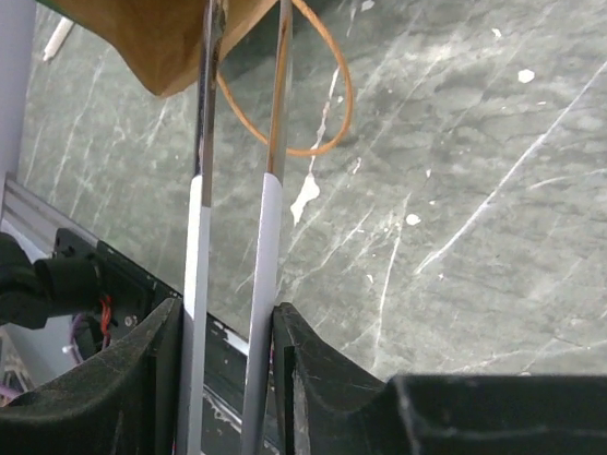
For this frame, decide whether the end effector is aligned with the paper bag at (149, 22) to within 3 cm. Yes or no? No.
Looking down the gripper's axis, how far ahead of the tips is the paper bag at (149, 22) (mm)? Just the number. 247
